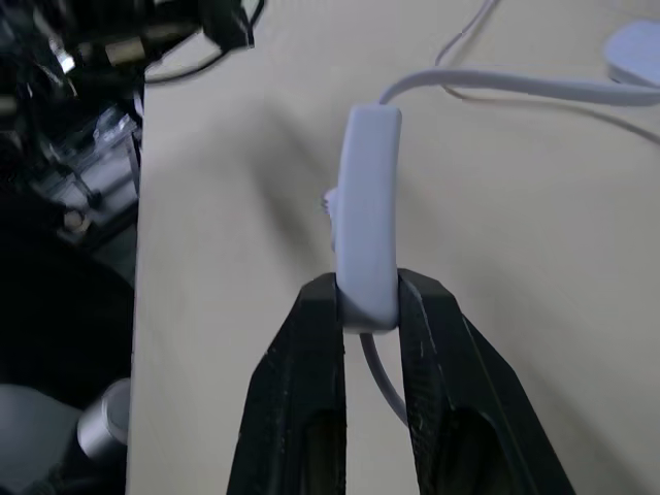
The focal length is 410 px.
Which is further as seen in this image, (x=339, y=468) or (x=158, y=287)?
(x=158, y=287)

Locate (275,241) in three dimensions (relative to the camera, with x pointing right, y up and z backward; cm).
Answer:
(-3.1, 0.3, -26.3)

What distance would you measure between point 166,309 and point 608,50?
31.3 cm

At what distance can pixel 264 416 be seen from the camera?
0.061 metres

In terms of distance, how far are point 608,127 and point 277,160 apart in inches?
8.37

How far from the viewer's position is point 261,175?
314mm

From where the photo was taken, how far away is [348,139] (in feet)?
0.341

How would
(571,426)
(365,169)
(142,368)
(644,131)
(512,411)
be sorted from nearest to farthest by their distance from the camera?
(512,411), (365,169), (571,426), (644,131), (142,368)

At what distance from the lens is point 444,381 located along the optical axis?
0.204 ft

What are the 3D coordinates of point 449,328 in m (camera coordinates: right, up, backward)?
(0.021, -0.014, -0.070)

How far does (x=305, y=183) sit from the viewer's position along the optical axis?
0.937 feet

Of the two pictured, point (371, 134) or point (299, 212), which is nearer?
point (371, 134)

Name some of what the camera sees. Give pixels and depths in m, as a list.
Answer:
- small white oblong plastic switch (370, 212): 0.095 m

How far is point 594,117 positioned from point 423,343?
0.682ft

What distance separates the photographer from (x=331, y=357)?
66 millimetres

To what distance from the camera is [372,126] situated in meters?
0.105

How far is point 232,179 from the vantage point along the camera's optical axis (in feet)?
1.077
